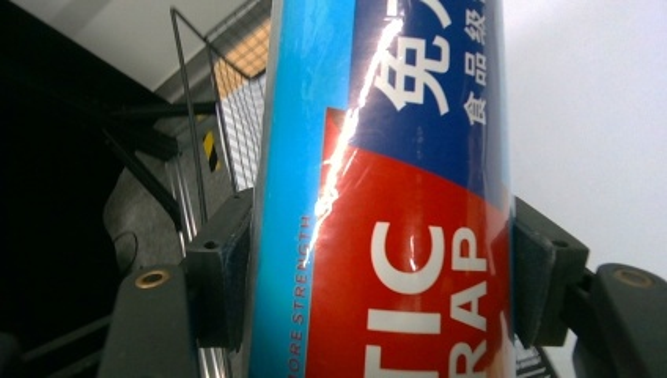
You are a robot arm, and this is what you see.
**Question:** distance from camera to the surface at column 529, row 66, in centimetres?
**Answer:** Roughly 26.7 cm.

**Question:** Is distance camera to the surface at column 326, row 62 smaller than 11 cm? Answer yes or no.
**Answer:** Yes.

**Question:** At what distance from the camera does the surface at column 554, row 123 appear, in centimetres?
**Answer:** Roughly 24.8 cm.

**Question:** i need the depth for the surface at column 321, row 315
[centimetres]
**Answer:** Roughly 6.1 cm.

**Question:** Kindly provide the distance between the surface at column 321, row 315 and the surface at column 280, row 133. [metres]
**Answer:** Roughly 0.036 m.

